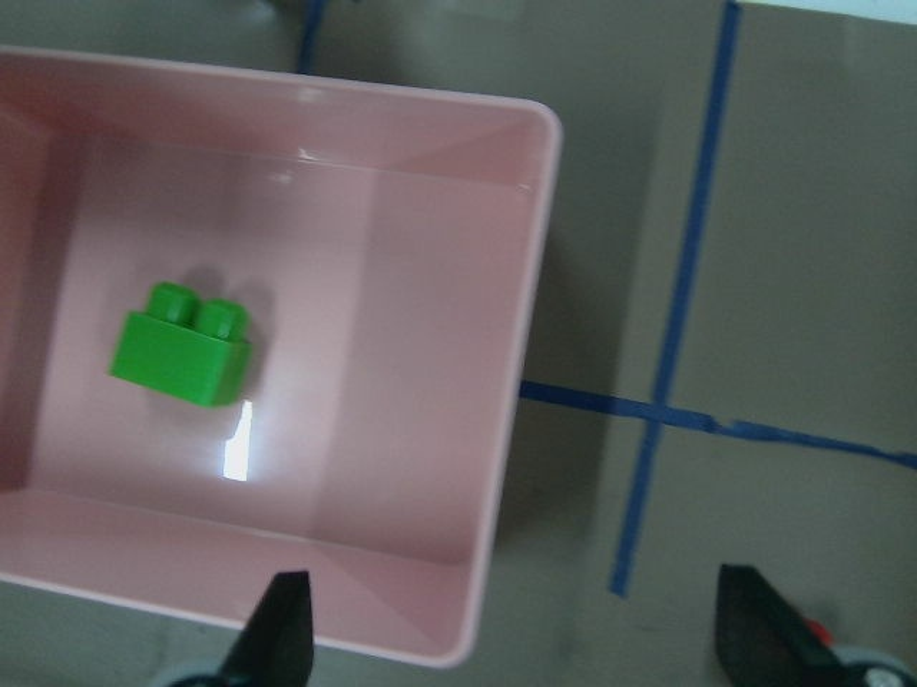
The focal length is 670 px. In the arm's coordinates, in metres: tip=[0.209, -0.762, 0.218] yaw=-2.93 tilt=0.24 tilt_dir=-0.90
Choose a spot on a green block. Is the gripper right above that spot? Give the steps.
Green block: at (182, 349)
Where the gripper would land: (527, 484)
Gap right in the image: about -0.182 m
Gap up in the image: about 0.078 m
Image right, in the arm's axes = (cos(yaw), sin(yaw)) = (cos(-2.93), sin(-2.93)) = (-0.978, -0.210)
Image up, in the arm's axes = (-sin(yaw), cos(yaw)) = (0.210, -0.978)
Move = gap right * image right + gap up * image up = -0.182 * (-0.978, -0.210) + 0.078 * (0.210, -0.978) = (0.194, -0.038) m
Goal = tip + move = (0.209, -0.762) + (0.194, -0.038) = (0.403, -0.800) m
Distance to move = sqrt(0.194^2 + (-0.038)^2) = 0.198 m
Lined up (within 0.02 m)? 0.198 >= 0.02, so no
